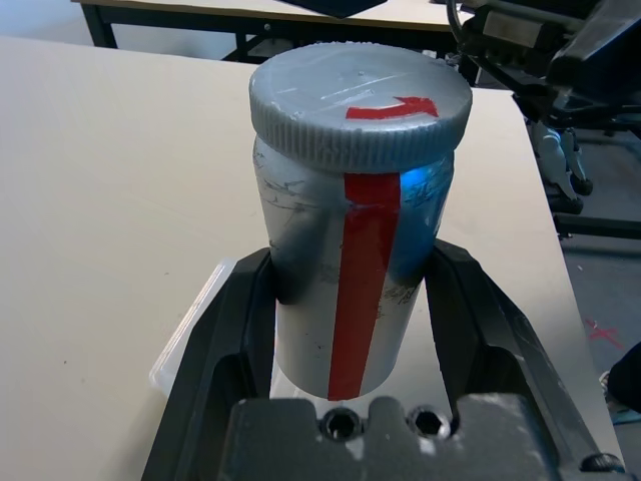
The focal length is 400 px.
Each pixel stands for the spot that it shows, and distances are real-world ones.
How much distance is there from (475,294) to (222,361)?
58mm

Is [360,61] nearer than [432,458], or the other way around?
[432,458]

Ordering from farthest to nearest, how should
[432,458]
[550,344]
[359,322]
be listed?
[550,344], [359,322], [432,458]

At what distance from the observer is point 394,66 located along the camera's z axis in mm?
96

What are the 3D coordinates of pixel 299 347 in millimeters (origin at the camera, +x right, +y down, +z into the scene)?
(-7, 33, 125)

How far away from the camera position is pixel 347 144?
0.249 ft

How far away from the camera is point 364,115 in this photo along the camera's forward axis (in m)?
0.078

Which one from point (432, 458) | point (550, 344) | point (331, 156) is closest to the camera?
point (432, 458)

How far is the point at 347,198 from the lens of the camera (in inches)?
3.31

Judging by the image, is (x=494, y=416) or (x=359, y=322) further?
(x=359, y=322)

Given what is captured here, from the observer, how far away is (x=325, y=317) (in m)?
0.111

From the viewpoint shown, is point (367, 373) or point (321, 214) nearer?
point (321, 214)

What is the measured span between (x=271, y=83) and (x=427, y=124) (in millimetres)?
35

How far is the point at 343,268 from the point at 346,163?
2.9 cm

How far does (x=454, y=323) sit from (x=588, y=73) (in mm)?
63

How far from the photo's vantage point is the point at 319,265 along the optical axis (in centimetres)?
9.9

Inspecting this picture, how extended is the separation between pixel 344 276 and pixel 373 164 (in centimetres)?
3.2

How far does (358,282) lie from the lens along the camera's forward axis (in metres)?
0.101

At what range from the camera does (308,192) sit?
0.282 ft

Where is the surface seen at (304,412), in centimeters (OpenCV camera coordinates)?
(-0.3, 2.7, 6.3)

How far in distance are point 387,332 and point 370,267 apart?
0.030 meters

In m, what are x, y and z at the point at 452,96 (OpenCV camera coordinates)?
(0.028, -0.031, 0.085)

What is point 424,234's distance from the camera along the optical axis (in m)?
0.099
